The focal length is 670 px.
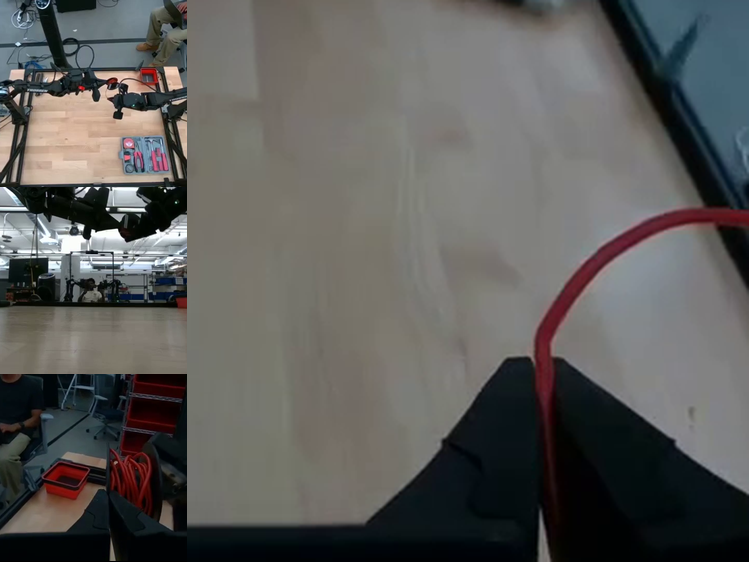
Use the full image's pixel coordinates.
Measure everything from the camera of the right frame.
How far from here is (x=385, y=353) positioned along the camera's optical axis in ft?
1.036

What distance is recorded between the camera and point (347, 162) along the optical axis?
1.228 ft

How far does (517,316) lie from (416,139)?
12.8cm

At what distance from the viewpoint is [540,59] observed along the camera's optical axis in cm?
50.8

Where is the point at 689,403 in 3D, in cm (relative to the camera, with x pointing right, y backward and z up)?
(12.2, -37.0, -6.7)

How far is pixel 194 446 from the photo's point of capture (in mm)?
261

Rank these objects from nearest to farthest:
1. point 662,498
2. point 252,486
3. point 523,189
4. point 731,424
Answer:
1. point 662,498
2. point 252,486
3. point 731,424
4. point 523,189

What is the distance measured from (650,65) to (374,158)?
0.272 meters

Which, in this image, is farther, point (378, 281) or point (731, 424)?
point (731, 424)

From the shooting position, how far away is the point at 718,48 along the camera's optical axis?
257.5 cm

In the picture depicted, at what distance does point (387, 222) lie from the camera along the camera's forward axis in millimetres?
361

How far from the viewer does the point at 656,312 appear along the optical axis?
0.400 metres

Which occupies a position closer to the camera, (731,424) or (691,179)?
(731,424)

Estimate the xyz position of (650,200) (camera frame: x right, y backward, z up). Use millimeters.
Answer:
(125, -460, 56)

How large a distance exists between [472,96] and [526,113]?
0.040 meters

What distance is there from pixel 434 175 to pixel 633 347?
0.495 feet

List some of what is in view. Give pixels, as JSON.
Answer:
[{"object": "red cord", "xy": [667, 222]}]

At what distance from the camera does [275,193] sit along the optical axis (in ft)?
1.126
